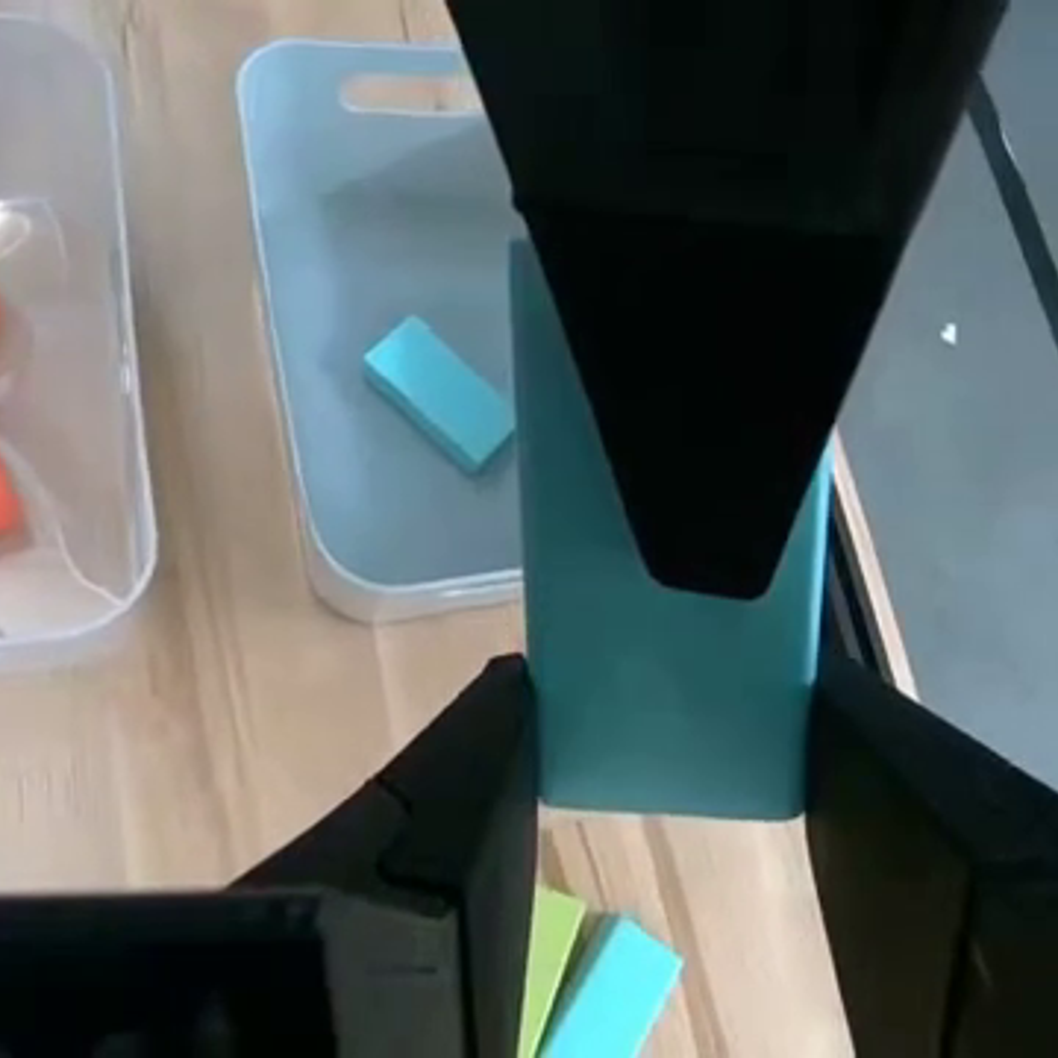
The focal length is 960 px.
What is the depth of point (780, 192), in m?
0.062
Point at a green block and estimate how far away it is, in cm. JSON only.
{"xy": [556, 909], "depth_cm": 33.0}
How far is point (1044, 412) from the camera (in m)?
1.737
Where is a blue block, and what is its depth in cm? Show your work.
Position in the image: (424, 380)
Endpoints: (384, 341), (500, 449)
Size in pixels = sqrt((500 - 384)**2 + (449 - 341)**2) = 158 px
Physical size ~ 6.2 cm
Distance = focal length * physical size / size in pixels = 960 * 6.2 / 158 = 37.7 cm
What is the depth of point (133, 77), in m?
0.389
